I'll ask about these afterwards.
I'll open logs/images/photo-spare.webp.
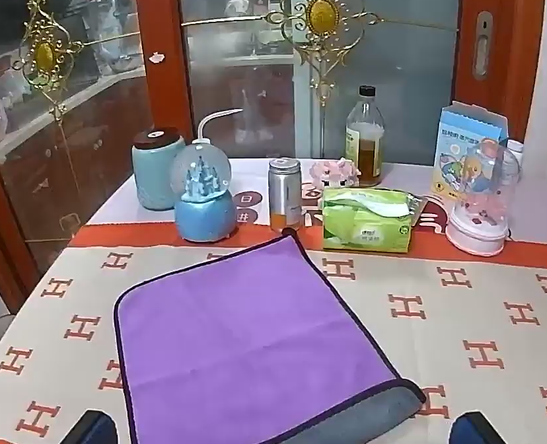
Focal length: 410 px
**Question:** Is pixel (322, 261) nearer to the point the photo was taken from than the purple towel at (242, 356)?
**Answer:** No.

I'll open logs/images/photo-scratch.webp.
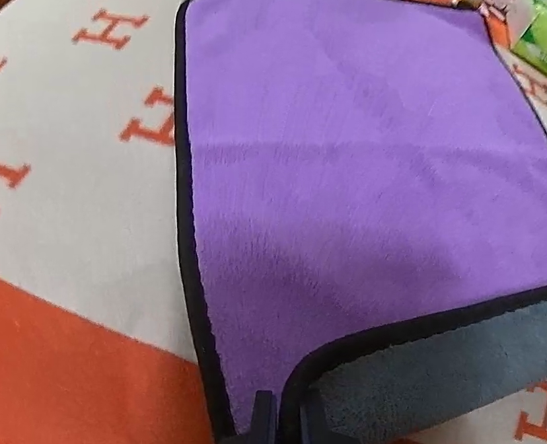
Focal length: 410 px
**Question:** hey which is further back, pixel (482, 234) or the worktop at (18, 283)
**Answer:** Pixel (482, 234).

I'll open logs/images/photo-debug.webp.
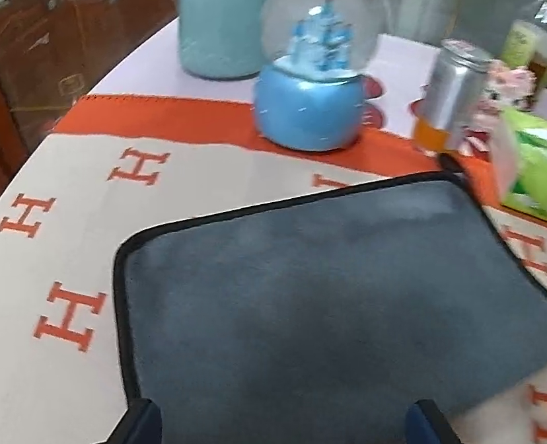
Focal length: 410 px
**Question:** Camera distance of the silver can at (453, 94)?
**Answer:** 33.0 centimetres.

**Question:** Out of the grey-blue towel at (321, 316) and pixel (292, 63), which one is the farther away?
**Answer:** Pixel (292, 63).

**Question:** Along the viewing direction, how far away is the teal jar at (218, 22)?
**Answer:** 39.2 centimetres.

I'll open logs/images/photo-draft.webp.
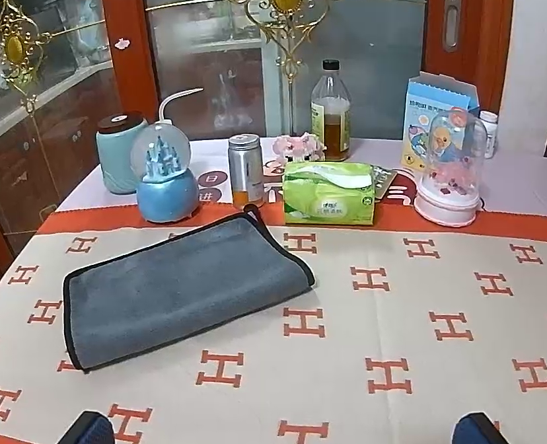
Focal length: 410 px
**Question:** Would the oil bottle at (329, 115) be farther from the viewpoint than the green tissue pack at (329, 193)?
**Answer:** Yes.

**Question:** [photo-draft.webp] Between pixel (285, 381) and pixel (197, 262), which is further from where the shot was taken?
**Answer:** Pixel (197, 262).

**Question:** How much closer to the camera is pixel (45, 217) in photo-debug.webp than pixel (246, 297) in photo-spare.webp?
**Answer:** 22.2 centimetres.

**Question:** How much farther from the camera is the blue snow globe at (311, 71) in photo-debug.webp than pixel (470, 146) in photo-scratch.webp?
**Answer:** 6.9 centimetres.

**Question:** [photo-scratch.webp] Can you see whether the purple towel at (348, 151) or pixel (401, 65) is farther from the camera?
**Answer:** Pixel (401, 65).

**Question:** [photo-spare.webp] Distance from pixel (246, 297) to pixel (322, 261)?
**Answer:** 13.6 centimetres.

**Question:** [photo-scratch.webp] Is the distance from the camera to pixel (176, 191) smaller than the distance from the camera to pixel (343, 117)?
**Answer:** Yes.

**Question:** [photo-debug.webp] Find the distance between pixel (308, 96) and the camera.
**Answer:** 32.0 centimetres.

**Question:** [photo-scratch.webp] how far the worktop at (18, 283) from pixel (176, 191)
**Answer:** 9.2 centimetres.

